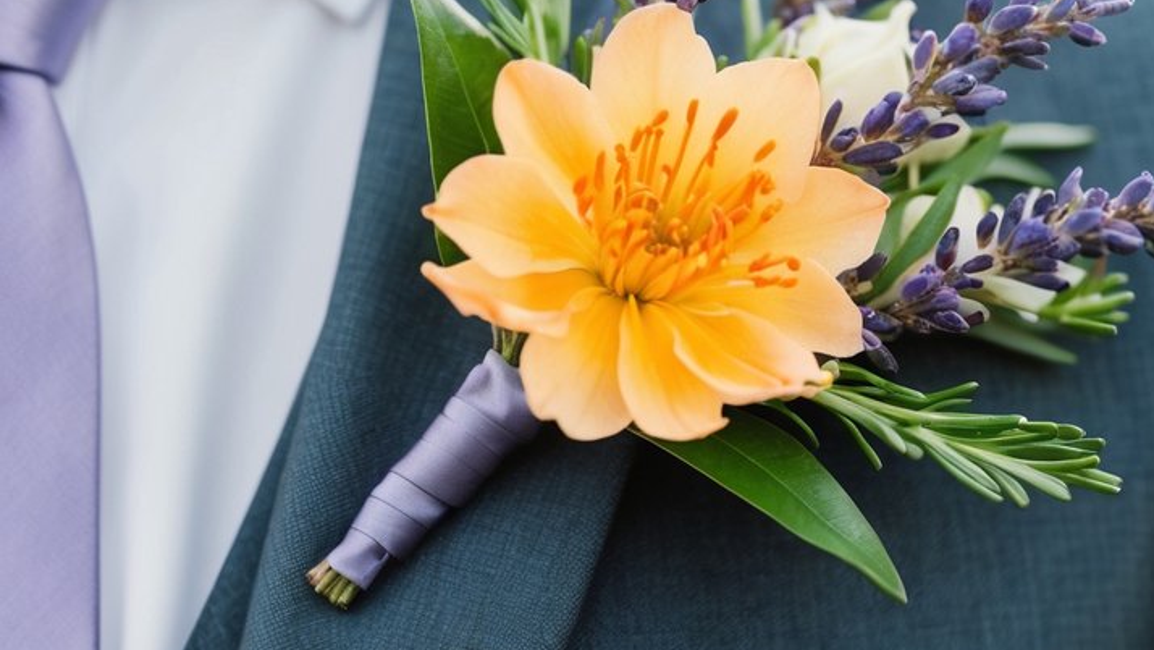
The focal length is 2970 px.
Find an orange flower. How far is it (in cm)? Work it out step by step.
Location: (658, 233)
Edge pixels: (454, 172), (850, 301)
Apparent size = √((850 − 454)² + (301 − 172)²) = 416 px
Actual size ≈ 7.3 cm
Distance from the camera = focal length × actual size ÷ apparent size = 2970 × 7.3 ÷ 416 = 52.1 cm
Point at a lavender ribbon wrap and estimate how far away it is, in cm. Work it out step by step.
Location: (438, 469)
Edge pixels: (343, 576), (519, 375)
Apparent size = √((519 − 343)² + (576 − 375)²) = 267 px
Actual size ≈ 5.1 cm
Distance from the camera = focal length × actual size ÷ apparent size = 2970 × 5.1 ÷ 267 = 56.7 cm
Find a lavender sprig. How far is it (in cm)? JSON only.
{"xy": [1033, 251], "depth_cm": 54.2}
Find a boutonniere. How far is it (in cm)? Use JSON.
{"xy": [757, 194], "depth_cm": 52.5}
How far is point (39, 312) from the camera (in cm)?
59.9
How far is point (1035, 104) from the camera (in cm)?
65.3
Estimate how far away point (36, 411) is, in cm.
59.0
